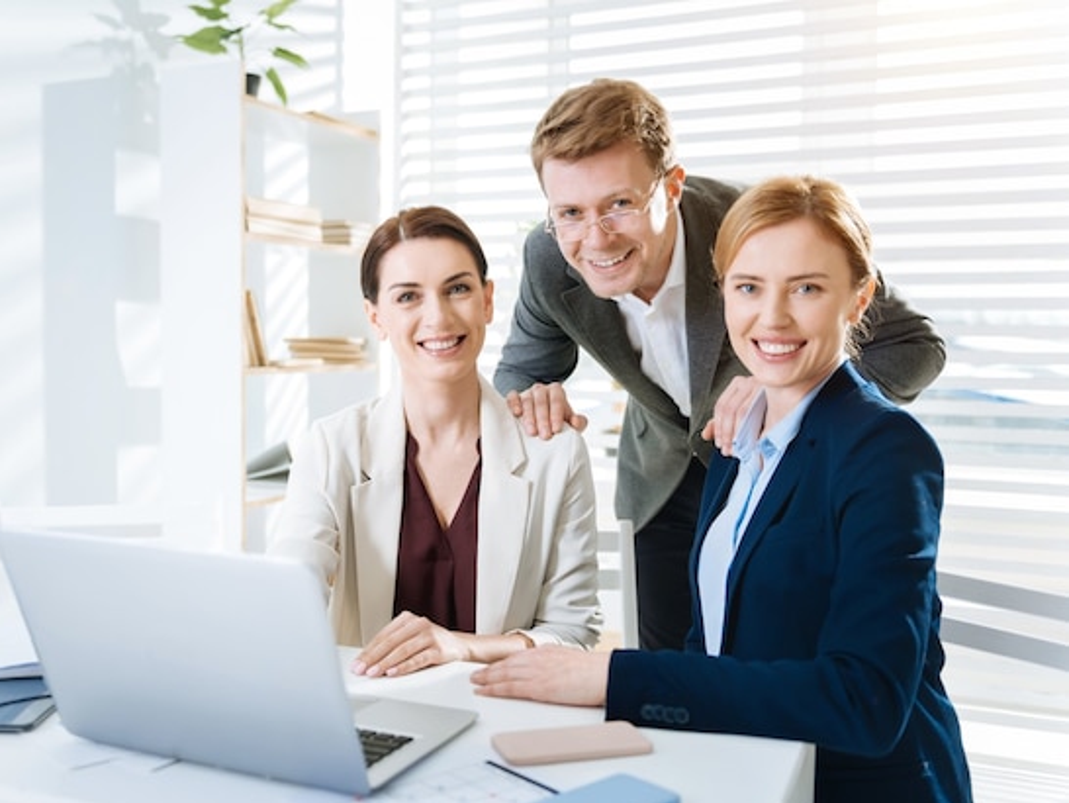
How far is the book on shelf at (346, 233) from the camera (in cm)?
379.5
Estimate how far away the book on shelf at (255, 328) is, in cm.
344.2
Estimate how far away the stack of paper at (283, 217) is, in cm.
351.1
